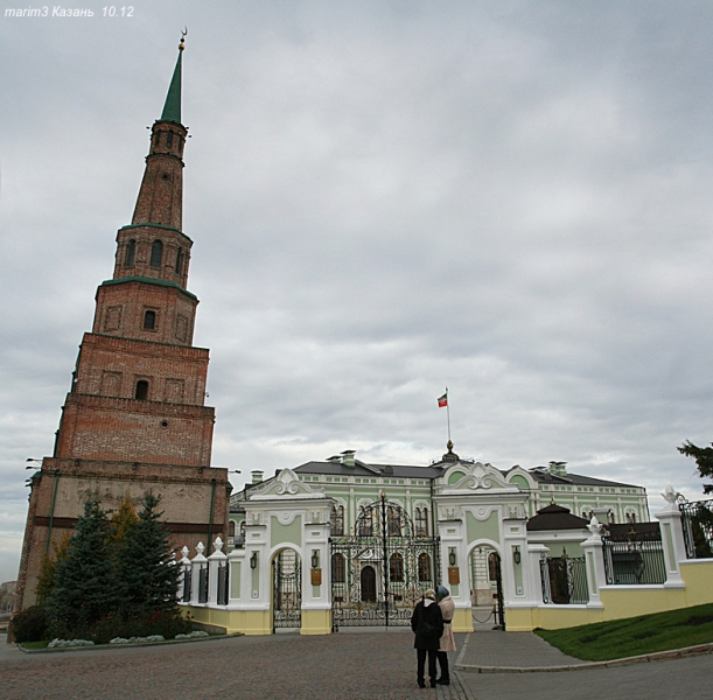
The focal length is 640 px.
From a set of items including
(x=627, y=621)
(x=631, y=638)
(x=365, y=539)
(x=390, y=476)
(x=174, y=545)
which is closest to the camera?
(x=631, y=638)

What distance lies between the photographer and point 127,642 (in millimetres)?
18188

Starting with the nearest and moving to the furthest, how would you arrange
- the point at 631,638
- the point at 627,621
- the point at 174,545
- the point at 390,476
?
the point at 631,638 → the point at 627,621 → the point at 174,545 → the point at 390,476

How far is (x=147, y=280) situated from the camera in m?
36.4

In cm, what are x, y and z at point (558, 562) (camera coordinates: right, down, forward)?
(611, 645, 1933)

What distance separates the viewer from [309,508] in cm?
2014

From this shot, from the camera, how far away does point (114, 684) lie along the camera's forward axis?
10547 millimetres

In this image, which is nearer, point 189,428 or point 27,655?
point 27,655

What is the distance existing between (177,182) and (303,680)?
35798mm

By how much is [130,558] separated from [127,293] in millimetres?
18613

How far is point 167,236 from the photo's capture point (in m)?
38.1

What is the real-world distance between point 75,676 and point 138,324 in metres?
25.8

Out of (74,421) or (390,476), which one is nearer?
(74,421)

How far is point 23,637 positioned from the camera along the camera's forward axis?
23.4m

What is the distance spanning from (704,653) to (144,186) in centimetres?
3857

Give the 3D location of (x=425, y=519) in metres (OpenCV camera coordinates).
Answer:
(5.07, 12.49, 46.97)

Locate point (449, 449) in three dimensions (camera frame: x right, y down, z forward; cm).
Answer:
(814, 870, 5566)

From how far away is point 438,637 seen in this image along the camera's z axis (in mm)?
9414

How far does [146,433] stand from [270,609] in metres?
16.1

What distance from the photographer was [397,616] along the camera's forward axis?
24.5m

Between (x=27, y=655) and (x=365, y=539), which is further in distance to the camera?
(x=365, y=539)

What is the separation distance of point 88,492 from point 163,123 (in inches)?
945

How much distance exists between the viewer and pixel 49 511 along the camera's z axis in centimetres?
2945
